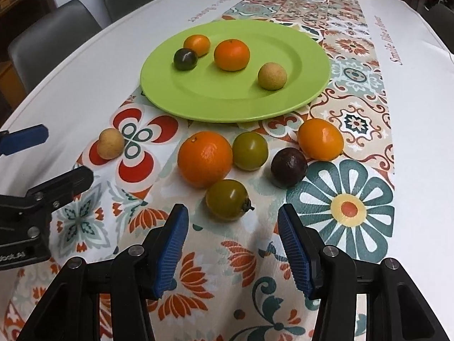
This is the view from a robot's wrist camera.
Query: Shifting the dark fruit at 288,163 which way, right or left in the camera view, would widen the horizontal gap between it and the small orange at 205,155?
Result: Right
Query: Suppose this photo were printed on window glass so it reads correctly from indoors. Seen from outdoors, is the small orange at 205,155 to the left or right of the dark fruit at 288,163?
Result: Right
